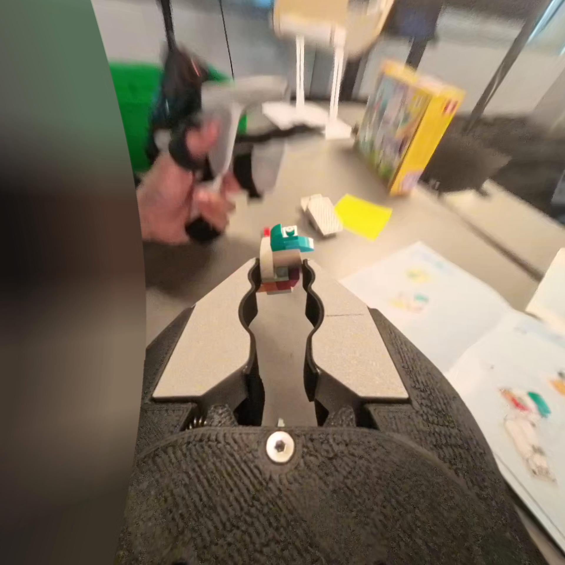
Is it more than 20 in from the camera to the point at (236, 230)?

No.

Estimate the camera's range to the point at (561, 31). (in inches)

115.3 in.

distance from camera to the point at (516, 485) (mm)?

156 mm.

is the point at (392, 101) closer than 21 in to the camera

Yes.

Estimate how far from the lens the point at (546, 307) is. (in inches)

10.5 in.

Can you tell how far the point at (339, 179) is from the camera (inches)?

16.8 in.

